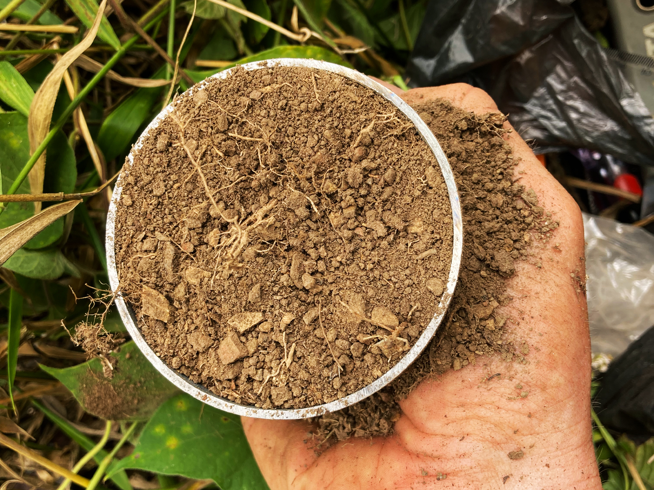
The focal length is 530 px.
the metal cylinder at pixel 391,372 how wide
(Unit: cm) 8.3
